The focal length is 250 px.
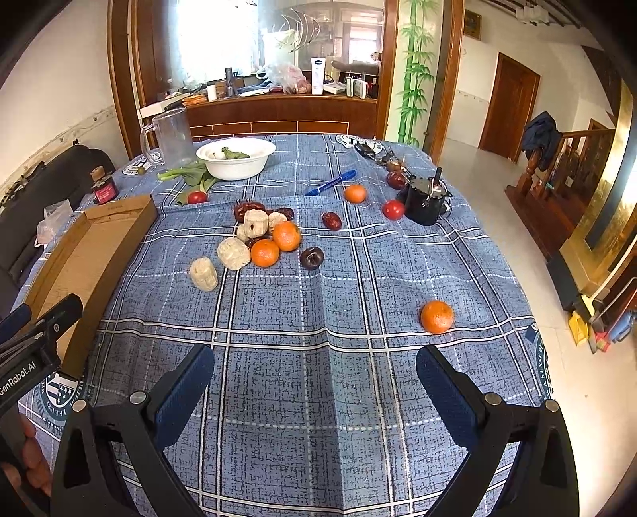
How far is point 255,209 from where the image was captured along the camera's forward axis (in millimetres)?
295

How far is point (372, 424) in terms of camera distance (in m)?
0.166

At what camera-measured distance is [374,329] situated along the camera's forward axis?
0.227 metres

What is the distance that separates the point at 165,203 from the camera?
366 millimetres

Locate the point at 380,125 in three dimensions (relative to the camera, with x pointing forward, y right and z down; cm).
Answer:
(82.4, 26.3, -59.5)

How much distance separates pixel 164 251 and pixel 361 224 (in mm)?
271

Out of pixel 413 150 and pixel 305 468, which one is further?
pixel 413 150

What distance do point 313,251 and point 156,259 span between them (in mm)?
213

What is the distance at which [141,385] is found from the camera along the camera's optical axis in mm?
173

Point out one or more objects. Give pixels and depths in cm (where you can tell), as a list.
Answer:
- glass jug (171,137)
- black pot (423,203): 29.3 cm
- blue pen (334,182): 40.2 cm
- white bowl (235,157)
- lone orange (437,316): 20.9 cm

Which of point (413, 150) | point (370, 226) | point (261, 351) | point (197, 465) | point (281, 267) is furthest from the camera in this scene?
point (413, 150)

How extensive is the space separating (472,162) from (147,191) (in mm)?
3796

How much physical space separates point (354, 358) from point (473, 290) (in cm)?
17.0

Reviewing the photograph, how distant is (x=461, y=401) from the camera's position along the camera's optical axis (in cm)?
6.3

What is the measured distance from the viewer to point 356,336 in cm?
22.3

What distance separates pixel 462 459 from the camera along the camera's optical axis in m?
0.134

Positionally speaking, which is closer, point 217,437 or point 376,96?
point 217,437

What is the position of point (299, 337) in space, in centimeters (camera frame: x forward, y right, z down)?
(22.0, -1.4, 5.8)
